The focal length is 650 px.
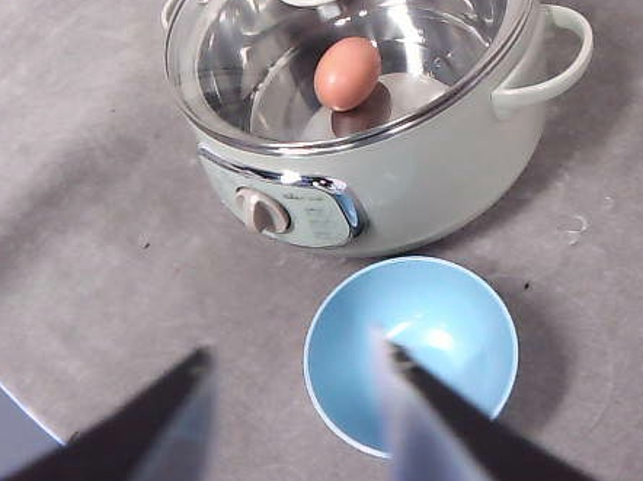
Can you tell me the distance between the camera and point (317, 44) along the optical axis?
49.1 centimetres

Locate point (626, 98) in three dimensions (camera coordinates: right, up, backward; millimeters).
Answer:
(218, 102, -477)

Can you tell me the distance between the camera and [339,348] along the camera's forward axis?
40.8cm

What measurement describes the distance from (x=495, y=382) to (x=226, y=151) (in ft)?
0.662

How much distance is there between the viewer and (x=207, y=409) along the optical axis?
11.8 centimetres

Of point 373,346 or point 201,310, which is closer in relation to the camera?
point 373,346

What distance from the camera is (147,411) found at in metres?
0.097

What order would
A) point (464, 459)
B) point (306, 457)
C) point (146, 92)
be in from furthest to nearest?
point (146, 92), point (306, 457), point (464, 459)

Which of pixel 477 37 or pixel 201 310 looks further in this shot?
pixel 201 310

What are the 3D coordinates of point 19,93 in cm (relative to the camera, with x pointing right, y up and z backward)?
(-32.8, 16.0, -70.4)

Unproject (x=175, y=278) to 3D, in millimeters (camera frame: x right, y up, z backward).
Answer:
(-115, -30, -513)

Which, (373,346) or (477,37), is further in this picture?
(477,37)

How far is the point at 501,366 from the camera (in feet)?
1.189

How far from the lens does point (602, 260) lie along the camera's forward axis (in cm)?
42.0

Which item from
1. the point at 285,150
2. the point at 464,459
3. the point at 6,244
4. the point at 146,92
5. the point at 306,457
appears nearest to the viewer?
the point at 464,459

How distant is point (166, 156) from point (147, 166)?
0.77 inches

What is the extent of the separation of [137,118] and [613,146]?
16.39 inches

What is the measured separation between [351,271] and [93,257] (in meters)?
0.227

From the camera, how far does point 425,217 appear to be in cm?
40.7

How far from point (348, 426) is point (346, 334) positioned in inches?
2.36

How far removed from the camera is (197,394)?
107 mm

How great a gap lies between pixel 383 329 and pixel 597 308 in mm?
130

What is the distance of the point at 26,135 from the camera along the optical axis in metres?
0.661
